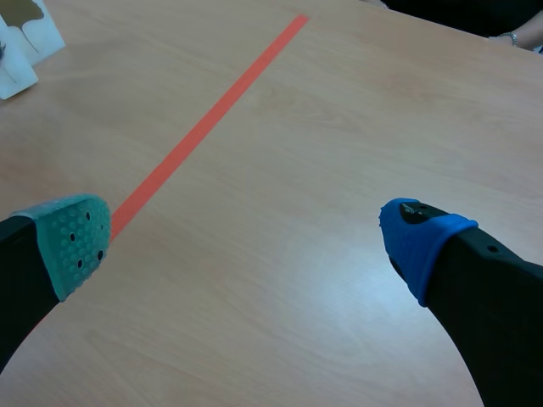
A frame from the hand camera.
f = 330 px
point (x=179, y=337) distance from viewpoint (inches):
11.0
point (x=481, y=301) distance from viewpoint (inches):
2.9
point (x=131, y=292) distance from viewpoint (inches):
11.6
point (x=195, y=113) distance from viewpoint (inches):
16.3
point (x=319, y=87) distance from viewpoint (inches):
17.7
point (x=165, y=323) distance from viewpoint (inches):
11.1
